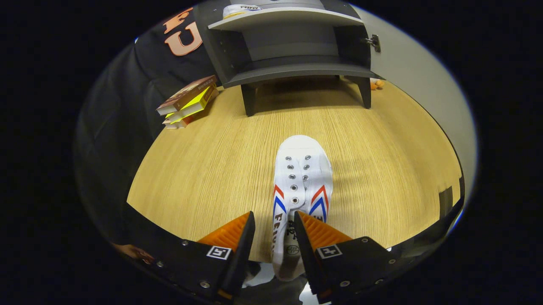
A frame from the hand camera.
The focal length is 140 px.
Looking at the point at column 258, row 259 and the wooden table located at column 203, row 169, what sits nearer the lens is the point at column 258, row 259.
